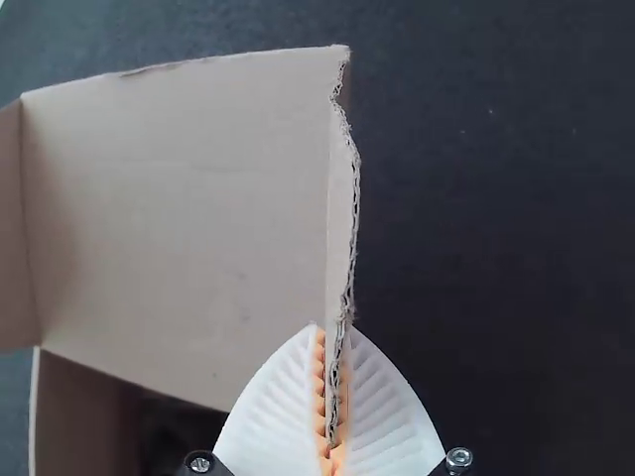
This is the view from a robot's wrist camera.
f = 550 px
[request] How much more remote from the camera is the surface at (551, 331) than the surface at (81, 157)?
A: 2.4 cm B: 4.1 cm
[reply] B: 4.1 cm
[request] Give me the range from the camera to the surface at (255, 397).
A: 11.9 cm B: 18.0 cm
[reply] A: 11.9 cm
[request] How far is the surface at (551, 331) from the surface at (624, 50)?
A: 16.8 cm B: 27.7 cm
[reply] A: 16.8 cm
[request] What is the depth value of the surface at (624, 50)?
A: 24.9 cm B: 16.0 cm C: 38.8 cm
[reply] A: 24.9 cm
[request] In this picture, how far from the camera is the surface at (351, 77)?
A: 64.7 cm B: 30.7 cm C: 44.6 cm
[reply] B: 30.7 cm
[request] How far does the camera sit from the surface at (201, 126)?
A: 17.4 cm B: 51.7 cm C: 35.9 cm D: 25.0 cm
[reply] A: 17.4 cm
